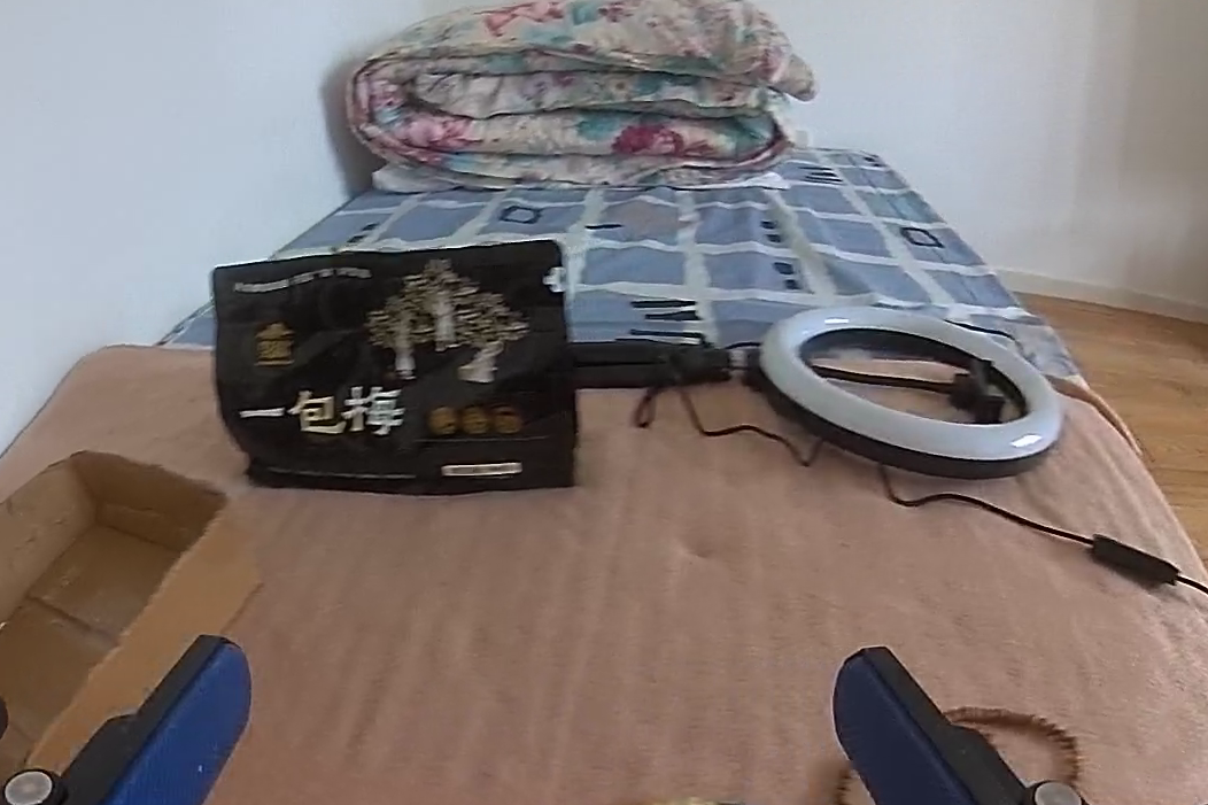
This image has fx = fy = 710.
Is the part of the cardboard box at column 105, row 564 lost if only the left half of the frame is kept?

No

Which way should the camera pan to push the cardboard box at column 105, row 564 further from the centre of the view, right or left?

Right

